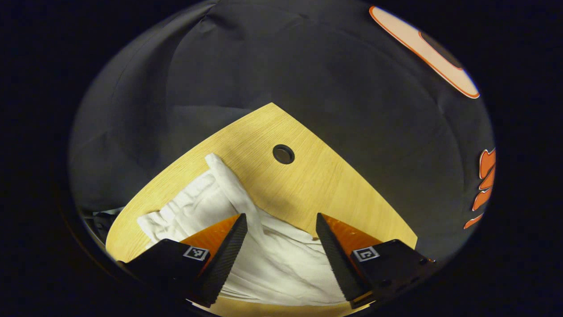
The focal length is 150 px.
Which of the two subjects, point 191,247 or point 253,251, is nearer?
point 191,247

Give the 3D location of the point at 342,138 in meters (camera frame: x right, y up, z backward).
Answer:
(0.168, 0.063, -0.365)

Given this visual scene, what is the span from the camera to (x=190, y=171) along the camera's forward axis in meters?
0.24

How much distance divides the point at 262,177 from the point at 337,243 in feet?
0.76

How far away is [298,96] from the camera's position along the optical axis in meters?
0.34

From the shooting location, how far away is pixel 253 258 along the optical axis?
0.608 feet

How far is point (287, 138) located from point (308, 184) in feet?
0.52

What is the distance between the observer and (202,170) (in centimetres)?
25.0

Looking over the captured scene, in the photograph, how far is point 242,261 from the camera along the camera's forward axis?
17.7 centimetres

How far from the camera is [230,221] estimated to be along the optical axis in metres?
0.12

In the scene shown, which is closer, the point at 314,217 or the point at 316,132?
the point at 314,217

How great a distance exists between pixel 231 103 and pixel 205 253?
1.500 ft

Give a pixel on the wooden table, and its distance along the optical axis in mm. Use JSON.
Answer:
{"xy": [317, 194], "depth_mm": 328}

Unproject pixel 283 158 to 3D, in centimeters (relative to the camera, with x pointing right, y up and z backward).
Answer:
(0.4, -0.1, -34.8)

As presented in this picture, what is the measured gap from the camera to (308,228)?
26.4 centimetres

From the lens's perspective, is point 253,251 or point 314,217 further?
point 314,217

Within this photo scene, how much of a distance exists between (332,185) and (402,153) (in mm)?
221

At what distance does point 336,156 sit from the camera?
17.20 inches
